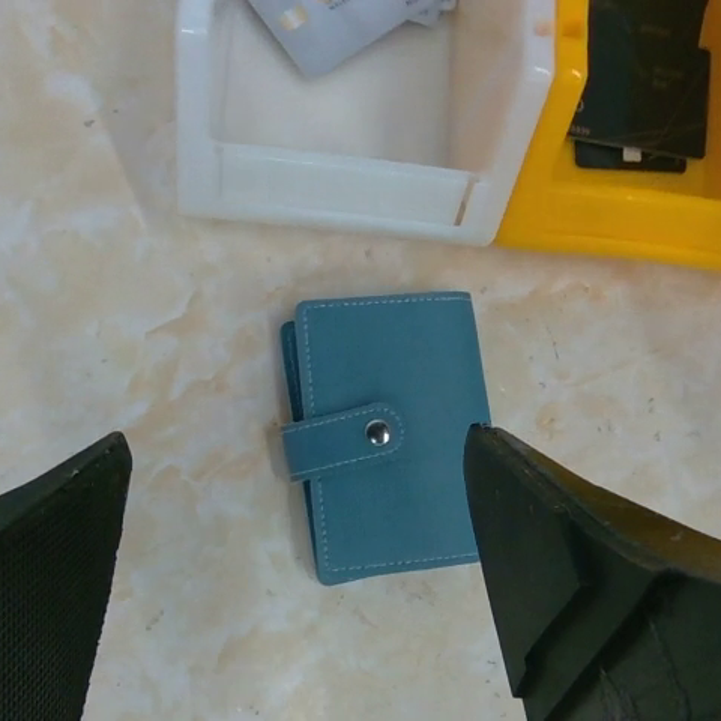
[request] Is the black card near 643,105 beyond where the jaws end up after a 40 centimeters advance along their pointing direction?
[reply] No.
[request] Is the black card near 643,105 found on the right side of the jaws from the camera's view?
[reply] Yes.
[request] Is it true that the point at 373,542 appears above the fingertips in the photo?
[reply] No.
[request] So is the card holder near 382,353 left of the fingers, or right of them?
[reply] right
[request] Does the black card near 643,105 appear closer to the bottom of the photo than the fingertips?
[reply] No.
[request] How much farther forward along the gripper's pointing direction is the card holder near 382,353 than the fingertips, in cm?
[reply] 8.2
